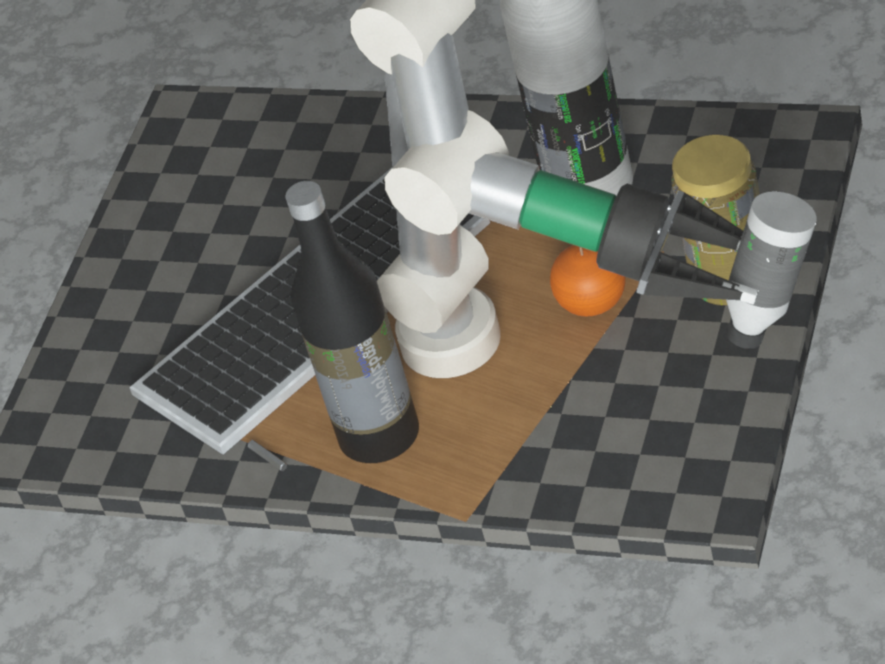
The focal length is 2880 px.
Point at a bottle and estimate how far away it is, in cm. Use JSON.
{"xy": [768, 263], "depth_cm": 228.0}
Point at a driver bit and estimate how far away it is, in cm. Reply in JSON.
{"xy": [267, 455], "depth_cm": 260.8}
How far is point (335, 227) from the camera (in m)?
2.786
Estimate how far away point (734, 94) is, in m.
3.922
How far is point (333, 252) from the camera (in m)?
2.435
